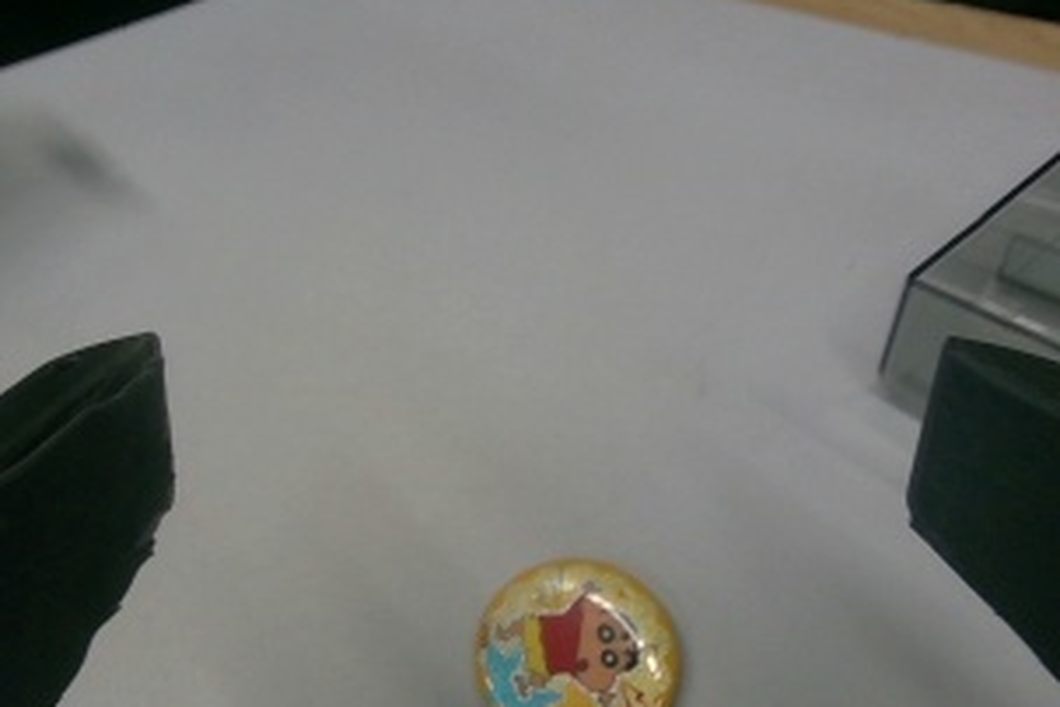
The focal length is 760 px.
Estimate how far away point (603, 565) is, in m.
0.18
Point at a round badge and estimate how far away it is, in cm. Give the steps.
Location: (578, 642)
Opposite edges: (477, 651), (676, 651)
Size in pixels = 676 - 477 = 199 px
True size: about 4.3 cm
Distance from the camera = focal length * true size / size in pixels = 760 * 4.3 / 199 = 16.4 cm
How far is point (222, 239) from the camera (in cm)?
30.9
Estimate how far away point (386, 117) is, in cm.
37.1
